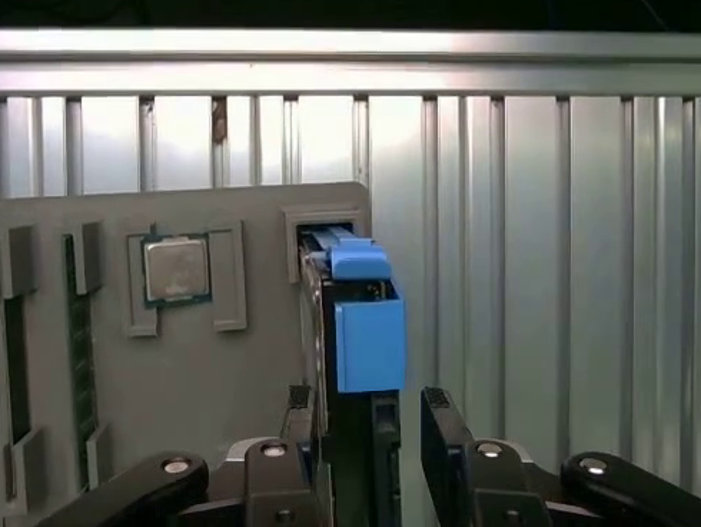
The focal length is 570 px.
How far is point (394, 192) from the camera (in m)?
0.322
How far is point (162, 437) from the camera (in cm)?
30.6
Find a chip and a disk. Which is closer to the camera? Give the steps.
Chip: at (176, 268), depth ≈ 29.6 cm
Disk: at (365, 342), depth ≈ 16.2 cm
Depths: 16.2 < 29.6
Closer to the camera: disk
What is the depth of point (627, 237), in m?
0.333
